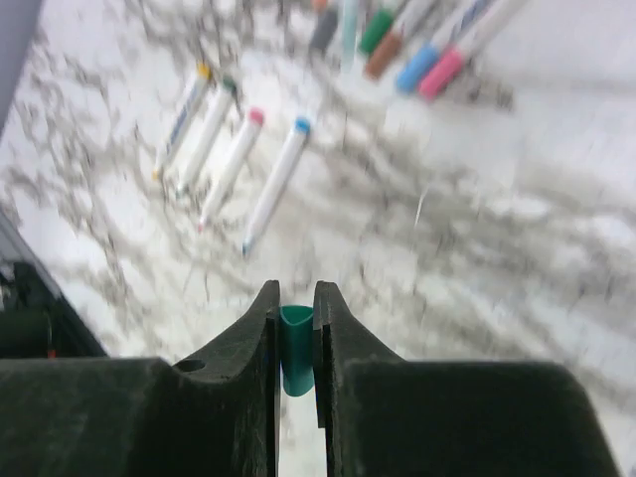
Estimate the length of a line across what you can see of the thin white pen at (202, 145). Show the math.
Actual size ≈ 11.2 cm
Edges: (180, 196), (231, 80)
Size in pixels = √((231 − 180)² + (196 − 80)²) = 127 px
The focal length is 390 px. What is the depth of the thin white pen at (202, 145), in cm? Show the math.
Depth = focal length × actual size / size in pixels = 390 × 11.2 / 127 = 34.4 cm
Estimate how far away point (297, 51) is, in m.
0.30
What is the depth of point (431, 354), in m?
0.25
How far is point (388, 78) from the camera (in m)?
0.26
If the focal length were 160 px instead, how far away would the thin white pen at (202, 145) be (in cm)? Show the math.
Depth = focal length × actual size / size in pixels = 160 × 11.2 / 127 = 14.1 cm
